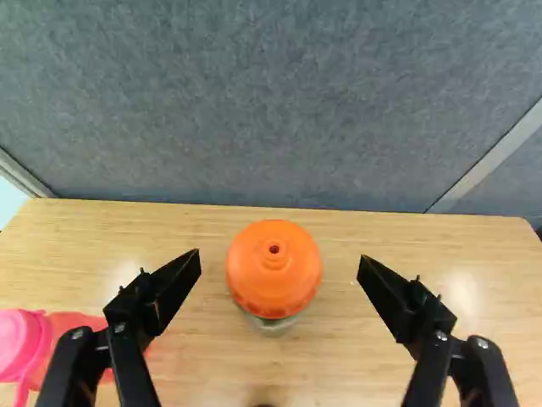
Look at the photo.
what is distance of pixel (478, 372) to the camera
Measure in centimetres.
8.6
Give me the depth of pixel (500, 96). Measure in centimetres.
24.7
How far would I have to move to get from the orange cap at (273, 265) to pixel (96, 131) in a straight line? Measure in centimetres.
36.1
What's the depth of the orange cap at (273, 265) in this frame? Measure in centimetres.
12.6
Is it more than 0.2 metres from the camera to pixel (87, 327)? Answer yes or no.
no
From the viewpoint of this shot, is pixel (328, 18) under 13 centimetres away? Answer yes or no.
no
